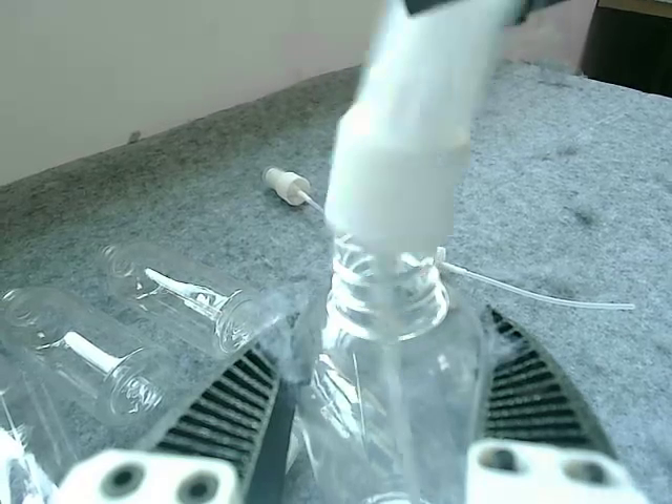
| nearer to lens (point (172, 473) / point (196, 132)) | Point (172, 473). |
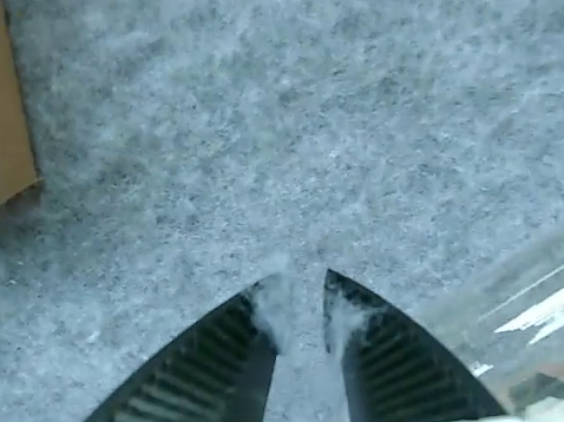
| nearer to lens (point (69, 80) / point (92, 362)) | Point (69, 80). |
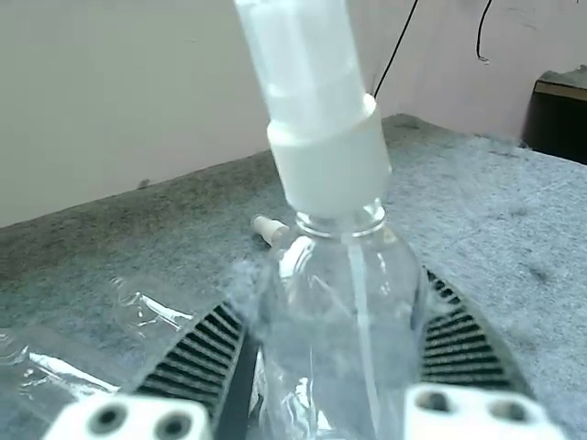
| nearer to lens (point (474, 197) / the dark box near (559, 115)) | Point (474, 197). |
